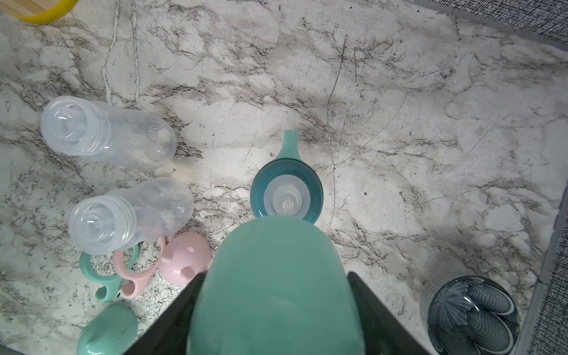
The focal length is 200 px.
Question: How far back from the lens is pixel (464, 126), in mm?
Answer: about 311 mm

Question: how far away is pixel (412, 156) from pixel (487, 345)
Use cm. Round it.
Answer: about 26 cm

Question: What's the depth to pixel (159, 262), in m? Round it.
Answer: about 0.30 m

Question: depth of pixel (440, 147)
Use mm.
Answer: about 312 mm

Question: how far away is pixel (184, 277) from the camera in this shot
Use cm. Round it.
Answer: about 27 cm

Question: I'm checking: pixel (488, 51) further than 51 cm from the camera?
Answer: no

